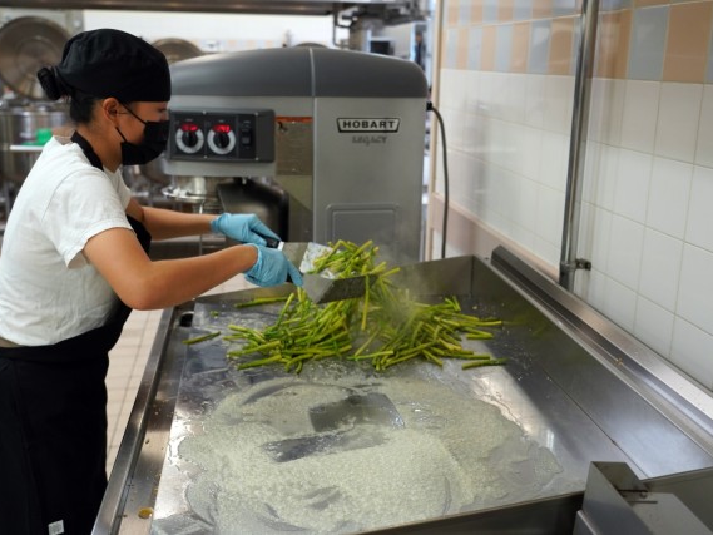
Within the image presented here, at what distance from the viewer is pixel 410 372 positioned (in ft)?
5.63

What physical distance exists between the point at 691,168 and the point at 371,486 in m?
0.91

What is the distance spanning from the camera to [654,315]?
1648mm

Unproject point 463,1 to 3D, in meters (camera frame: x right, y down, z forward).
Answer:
(0.41, -1.02, 2.81)

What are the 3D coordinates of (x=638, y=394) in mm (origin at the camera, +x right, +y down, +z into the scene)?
(515, 231, 1337)

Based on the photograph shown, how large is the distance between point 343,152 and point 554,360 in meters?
0.97

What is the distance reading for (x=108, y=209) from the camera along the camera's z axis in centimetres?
135

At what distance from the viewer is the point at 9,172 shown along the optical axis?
562 cm

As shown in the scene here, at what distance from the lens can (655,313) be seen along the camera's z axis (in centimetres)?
164

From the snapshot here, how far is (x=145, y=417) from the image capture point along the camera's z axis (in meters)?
1.45

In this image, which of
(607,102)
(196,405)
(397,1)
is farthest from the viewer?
(397,1)

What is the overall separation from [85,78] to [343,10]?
10.5 feet

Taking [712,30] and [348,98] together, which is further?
[348,98]

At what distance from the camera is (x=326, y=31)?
24.8 ft

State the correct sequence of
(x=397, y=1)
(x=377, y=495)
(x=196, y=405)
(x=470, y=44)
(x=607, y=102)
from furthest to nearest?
(x=397, y=1) → (x=470, y=44) → (x=607, y=102) → (x=196, y=405) → (x=377, y=495)

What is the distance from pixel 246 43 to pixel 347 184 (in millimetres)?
5737

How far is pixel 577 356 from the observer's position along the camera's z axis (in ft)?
5.12

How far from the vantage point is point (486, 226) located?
8.52ft

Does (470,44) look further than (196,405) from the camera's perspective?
Yes

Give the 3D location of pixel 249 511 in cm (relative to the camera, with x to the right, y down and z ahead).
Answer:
(-17, 39, 117)

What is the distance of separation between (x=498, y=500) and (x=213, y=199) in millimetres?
1448

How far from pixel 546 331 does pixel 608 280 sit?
0.26 m
